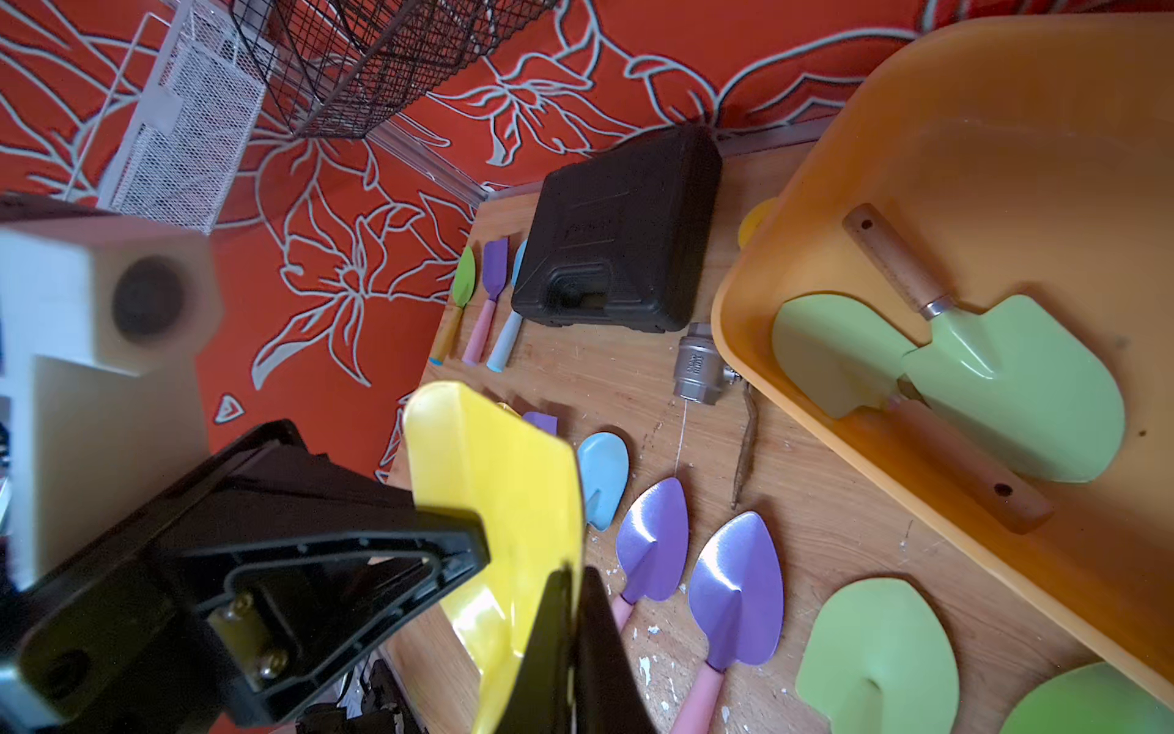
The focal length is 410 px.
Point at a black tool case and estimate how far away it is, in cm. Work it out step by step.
Location: (623, 254)
Edges: (598, 324), (636, 136)
Size in pixels = √((636 − 598)² + (324 − 136)²) = 192 px
Real size ≈ 19.5 cm
Distance = focal length × real size ÷ size in pixels = 410 × 19.5 ÷ 192 = 41.6 cm
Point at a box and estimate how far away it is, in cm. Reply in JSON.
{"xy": [954, 158], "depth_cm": 29.4}
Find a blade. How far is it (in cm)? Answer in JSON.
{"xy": [502, 484], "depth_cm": 11.0}
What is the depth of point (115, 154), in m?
0.495
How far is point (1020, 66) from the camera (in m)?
0.252
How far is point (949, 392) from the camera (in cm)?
26.4
